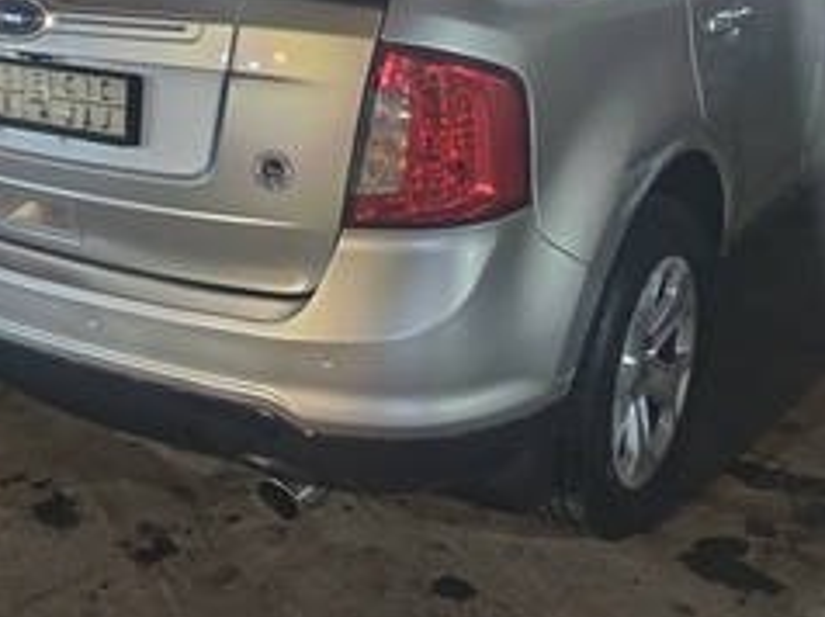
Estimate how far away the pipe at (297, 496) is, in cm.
195.7
